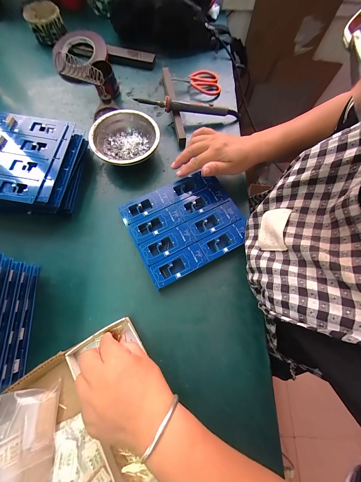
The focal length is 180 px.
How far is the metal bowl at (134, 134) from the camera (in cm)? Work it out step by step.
Edges: (88, 137), (160, 137)
Actual size parallel to the image plane ≈ 14.5 cm
Size in pixels = 160 − 88 = 72 px
Depth = focal length × actual size ÷ size in pixels = 180 × 14.5 ÷ 72 = 36.2 cm
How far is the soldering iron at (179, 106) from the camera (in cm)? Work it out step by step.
Edges: (132, 98), (239, 118)
Actual size parallel to the image plane ≈ 23.2 cm
Size in pixels = √((239 − 132)² + (118 − 98)²) = 109 px
Depth = focal length × actual size ÷ size in pixels = 180 × 23.2 ÷ 109 = 38.3 cm
